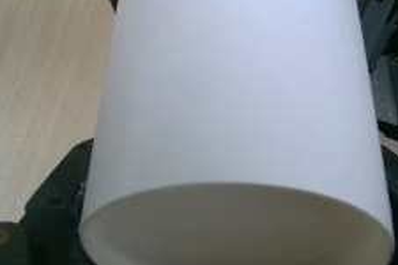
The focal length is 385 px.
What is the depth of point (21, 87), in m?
0.195
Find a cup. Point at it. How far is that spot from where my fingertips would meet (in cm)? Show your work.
Where the fingertips would meet: at (222, 163), depth ≈ 11.4 cm
Cup: at (239, 103), depth ≈ 6.1 cm
Forward = object depth − fingertip depth = 6.1 − 11.4 = -5.3 cm
Right of the fingertips ≈ -0.2 cm
Down from the fingertips ≈ -1.3 cm
Distance = √(forward² + right² + down²) = √((-5.3)² + (-0.2)² + (-1.3)²) = 5.5 cm
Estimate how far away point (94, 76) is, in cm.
21.1
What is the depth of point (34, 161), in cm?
17.9
